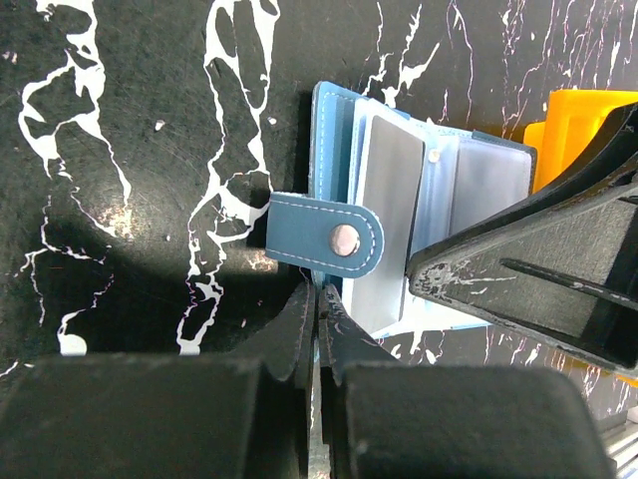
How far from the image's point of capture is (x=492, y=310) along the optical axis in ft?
0.49

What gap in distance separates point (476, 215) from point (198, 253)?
140mm

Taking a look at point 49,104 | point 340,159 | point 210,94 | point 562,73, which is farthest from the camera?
point 562,73

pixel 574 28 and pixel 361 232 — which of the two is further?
pixel 574 28

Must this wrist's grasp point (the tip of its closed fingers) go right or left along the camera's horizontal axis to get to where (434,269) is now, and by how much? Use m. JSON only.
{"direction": "right", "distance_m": 0.047}

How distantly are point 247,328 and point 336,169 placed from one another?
0.07 metres

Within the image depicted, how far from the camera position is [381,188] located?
151mm

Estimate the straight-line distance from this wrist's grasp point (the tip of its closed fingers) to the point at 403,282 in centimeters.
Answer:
4.7

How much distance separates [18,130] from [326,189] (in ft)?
0.29

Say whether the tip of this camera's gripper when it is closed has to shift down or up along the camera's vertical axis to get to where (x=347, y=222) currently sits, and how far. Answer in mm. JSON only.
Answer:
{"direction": "up", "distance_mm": 26}

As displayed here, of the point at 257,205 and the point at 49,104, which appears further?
the point at 257,205

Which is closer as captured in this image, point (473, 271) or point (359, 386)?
point (359, 386)

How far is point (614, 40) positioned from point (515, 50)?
19.1cm

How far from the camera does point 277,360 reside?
7.8 cm

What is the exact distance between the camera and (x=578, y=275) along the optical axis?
0.462ft

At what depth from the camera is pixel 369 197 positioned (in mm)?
145

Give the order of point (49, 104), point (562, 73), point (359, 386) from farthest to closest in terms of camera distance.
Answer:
point (562, 73), point (49, 104), point (359, 386)

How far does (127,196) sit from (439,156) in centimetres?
13.5

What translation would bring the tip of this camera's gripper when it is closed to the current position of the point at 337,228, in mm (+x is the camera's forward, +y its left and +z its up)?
(-28, -7, 24)

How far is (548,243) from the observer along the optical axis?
14.1 centimetres

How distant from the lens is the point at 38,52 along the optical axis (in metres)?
0.09

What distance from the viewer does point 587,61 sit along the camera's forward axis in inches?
12.36

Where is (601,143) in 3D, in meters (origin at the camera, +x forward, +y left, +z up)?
(0.167, -0.122, 0.043)

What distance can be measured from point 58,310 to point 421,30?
0.18 m

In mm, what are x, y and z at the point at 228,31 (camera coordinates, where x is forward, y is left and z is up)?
(124, 29, 68)

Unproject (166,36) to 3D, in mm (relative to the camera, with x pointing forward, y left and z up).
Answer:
(112, 45, 60)

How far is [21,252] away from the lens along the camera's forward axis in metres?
0.10
